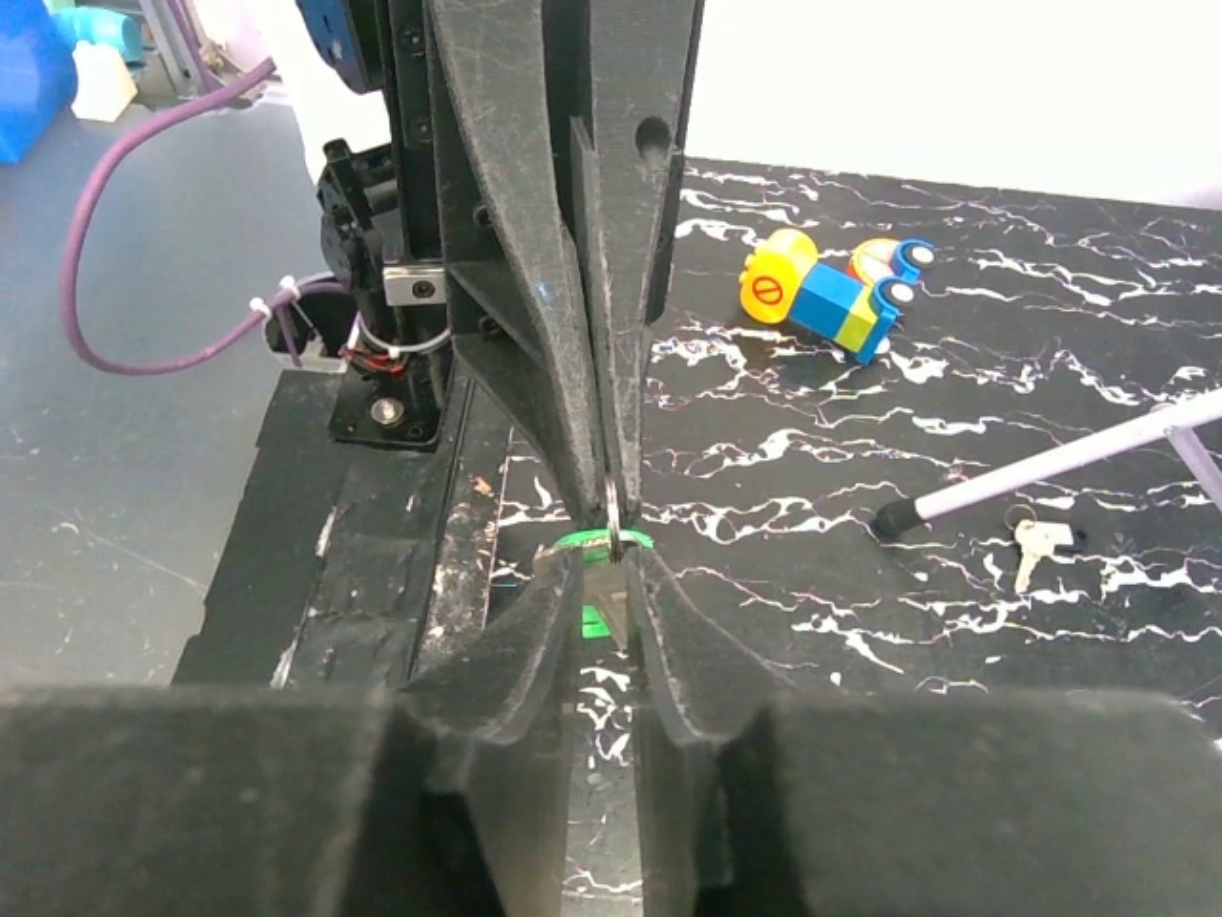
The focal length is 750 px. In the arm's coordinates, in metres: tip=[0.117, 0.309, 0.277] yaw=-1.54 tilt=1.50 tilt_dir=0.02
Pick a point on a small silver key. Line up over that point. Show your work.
Small silver key: pixel (1032, 545)
Spot straight below the gripper: (604, 565)
Gap right in the image ≈ 0.289 m
Gap up in the image ≈ 0.165 m
Image right, in the arm's axes = (cos(yaw), sin(yaw)) = (cos(-1.54), sin(-1.54)) = (0.031, -1.000)
Image up, in the arm's axes = (-sin(yaw), cos(yaw)) = (1.000, 0.031)
Move = gap right × image right + gap up × image up = 0.289 × (0.031, -1.000) + 0.165 × (1.000, 0.031) = (0.174, -0.284) m
Goal = tip + move = (0.117, 0.309) + (0.174, -0.284) = (0.291, 0.025) m
Distance to move = √(0.174² + (-0.284)²) = 0.333 m
Lined up to begin with (within 0.02 m)? 0.333 ≥ 0.02, so no
